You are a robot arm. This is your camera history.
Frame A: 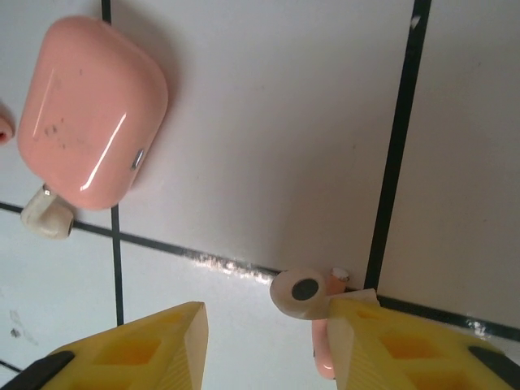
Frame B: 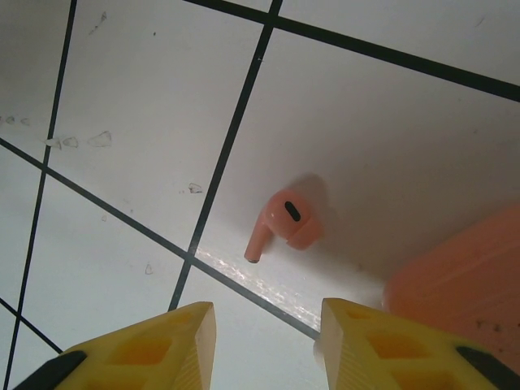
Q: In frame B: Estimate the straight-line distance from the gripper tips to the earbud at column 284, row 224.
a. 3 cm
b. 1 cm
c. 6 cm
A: a
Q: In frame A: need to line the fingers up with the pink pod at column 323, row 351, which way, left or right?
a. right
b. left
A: a
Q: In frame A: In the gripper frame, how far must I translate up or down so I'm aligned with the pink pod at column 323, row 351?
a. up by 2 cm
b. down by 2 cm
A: b
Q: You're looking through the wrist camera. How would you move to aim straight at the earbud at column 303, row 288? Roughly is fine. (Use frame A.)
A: Right by 1 cm / up by 0 cm
